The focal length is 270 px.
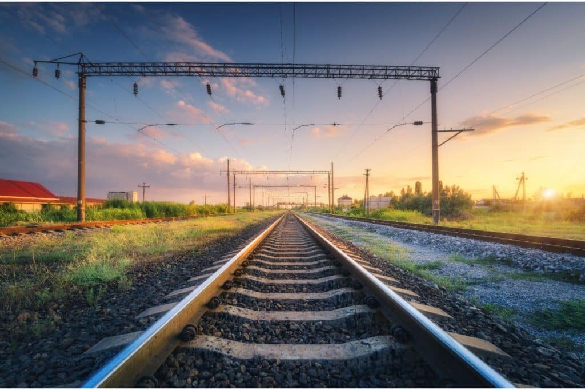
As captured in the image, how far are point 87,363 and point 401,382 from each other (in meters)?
1.98

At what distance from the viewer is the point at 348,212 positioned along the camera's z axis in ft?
171

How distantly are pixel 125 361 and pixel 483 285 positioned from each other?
4.62m

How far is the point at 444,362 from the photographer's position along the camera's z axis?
155 centimetres

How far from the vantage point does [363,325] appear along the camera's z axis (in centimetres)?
227

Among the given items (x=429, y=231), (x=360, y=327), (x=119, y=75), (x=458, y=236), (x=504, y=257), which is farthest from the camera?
(x=119, y=75)

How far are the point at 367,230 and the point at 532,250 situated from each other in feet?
26.2

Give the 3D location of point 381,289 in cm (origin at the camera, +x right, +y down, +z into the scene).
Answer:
(85, 90, 255)

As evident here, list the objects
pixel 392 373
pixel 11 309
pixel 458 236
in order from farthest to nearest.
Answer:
pixel 458 236 → pixel 11 309 → pixel 392 373

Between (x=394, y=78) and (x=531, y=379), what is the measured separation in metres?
19.2

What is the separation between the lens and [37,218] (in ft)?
44.1

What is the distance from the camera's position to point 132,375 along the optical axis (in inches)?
56.3

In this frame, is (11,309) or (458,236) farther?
(458,236)

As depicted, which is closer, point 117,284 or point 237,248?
point 117,284

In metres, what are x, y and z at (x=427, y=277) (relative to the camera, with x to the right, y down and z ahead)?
(2.26, 1.39, 4.50)

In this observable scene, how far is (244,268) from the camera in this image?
405 centimetres

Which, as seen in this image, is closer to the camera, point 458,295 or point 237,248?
point 458,295

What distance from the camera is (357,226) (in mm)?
16453

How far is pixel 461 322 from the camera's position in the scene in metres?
2.50

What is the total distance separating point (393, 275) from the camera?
4461 millimetres

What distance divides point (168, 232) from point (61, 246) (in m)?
3.55

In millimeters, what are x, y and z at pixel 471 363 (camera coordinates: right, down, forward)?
(892, 841, 1332)

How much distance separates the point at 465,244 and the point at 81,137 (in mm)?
17593
